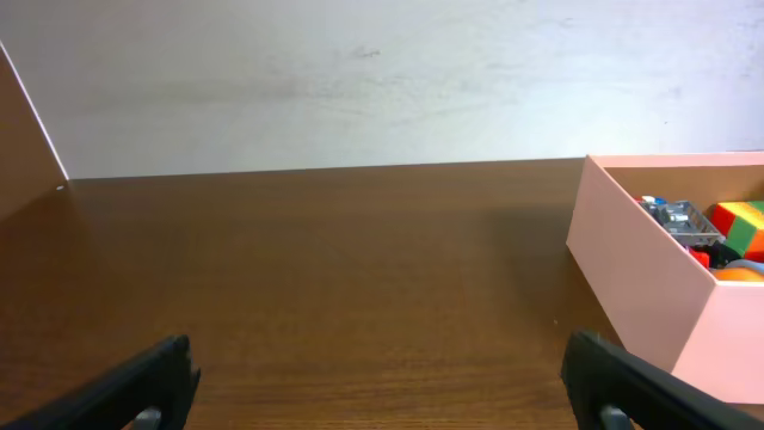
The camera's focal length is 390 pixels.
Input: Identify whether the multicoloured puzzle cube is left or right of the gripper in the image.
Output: right
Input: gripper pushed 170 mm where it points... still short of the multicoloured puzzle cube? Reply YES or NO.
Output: YES
